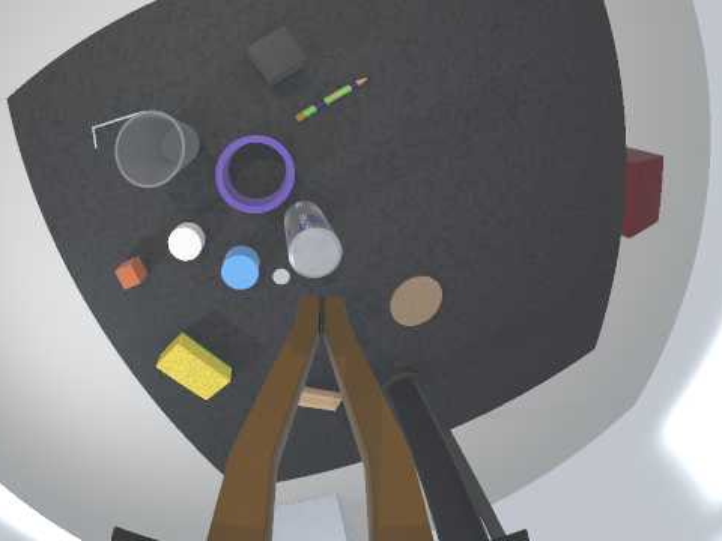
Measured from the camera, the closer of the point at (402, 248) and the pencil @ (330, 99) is the pencil @ (330, 99).
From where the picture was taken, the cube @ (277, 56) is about 283 millimetres away.
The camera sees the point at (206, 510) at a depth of 1782 millimetres.
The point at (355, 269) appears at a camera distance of 472 millimetres.
